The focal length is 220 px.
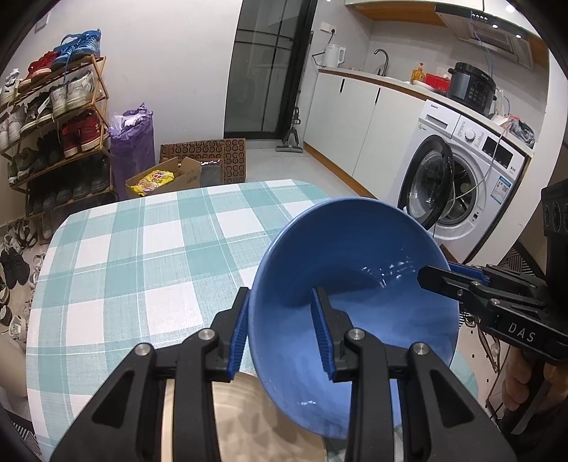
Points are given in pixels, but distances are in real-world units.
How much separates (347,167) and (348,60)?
1.071 metres

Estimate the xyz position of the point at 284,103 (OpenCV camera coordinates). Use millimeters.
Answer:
(19, -1154, 1659)

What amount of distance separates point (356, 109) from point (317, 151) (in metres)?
0.570

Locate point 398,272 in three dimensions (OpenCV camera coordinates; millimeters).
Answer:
(98, 30, 163)

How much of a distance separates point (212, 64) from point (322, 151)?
1169 millimetres

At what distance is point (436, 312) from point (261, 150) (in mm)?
1894

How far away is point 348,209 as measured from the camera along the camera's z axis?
15.0 centimetres

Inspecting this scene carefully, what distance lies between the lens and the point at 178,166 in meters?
0.918

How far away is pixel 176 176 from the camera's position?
92.6 centimetres

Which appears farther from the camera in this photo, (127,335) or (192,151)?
(192,151)

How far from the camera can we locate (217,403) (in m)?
0.167

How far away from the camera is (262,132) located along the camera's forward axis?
5.844 ft

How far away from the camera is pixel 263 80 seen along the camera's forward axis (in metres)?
1.449

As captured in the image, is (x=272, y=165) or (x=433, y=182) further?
(x=272, y=165)

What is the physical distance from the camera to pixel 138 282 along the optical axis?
0.863ft

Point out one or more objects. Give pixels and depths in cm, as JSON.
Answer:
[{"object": "washing machine", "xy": [462, 185], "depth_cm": 87.2}, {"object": "purple bag", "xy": [131, 149], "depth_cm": 64.2}, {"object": "checked tablecloth", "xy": [142, 270], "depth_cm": 27.9}, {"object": "beige plate", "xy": [245, 412], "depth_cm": 16.5}, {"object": "cardboard box", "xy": [160, 178], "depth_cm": 74.2}, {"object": "large blue bowl", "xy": [355, 284], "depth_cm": 17.1}]

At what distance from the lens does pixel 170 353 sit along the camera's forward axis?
0.064 metres

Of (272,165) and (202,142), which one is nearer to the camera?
(202,142)
